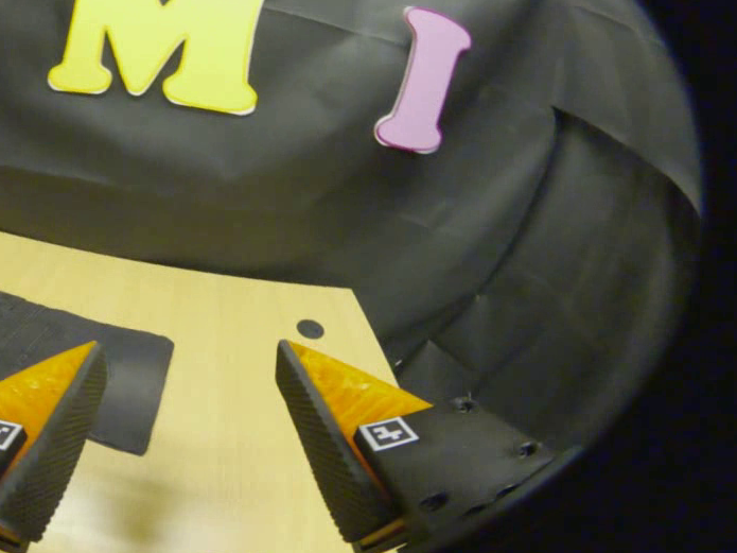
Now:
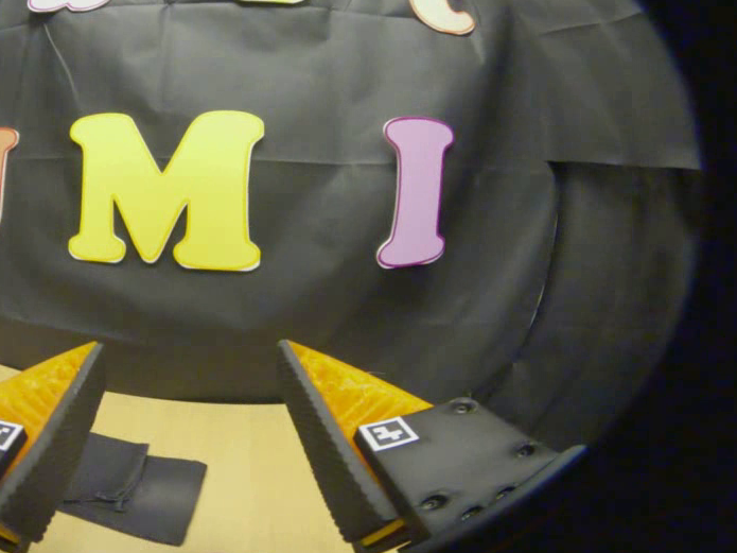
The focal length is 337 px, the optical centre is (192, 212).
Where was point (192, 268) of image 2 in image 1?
[181, 104]
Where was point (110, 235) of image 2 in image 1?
[96, 64]
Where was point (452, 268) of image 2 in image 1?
[442, 168]
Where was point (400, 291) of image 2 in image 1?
[389, 173]
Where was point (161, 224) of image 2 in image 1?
[154, 56]
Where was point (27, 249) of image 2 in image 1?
[1, 85]
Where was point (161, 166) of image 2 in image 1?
[163, 0]
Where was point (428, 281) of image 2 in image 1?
[418, 174]
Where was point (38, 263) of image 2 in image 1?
[12, 98]
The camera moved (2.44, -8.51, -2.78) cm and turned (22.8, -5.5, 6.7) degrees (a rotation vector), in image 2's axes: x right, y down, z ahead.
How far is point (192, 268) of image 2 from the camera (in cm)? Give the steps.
Same point in image 1: (181, 104)
Lens distortion: too large to triangulate
Depth by eye ≈ 58.2 cm
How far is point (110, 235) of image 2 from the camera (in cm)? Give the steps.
Same point in image 1: (96, 64)
Lens distortion: too large to triangulate
Depth by eye ≈ 59.5 cm
